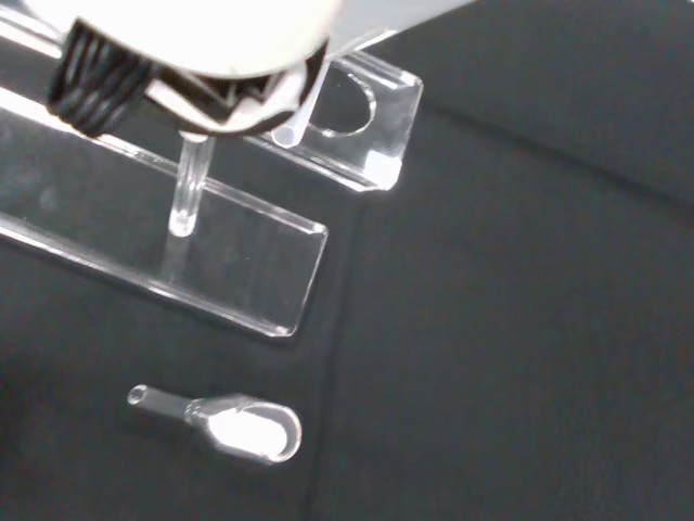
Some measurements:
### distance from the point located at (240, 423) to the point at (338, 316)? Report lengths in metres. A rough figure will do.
About 0.11m apart.

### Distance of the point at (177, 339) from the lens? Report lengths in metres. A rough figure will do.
The depth is 0.44m.

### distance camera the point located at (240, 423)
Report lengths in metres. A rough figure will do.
Somewhere near 0.41m.

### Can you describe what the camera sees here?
Part of a white and black gripper with clear finger-like rods reaches in from the top left, above some clear plastic pieces. One of the clear pieces has a round hole in it. A small clear glass-like vessel with a rounded bulb and a narrow neck lies below them on a dark surface.

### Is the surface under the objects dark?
Yes, it's dark.

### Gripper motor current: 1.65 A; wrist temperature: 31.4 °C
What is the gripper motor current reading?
1.65 A

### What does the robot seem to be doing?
Possibly handling clear labware

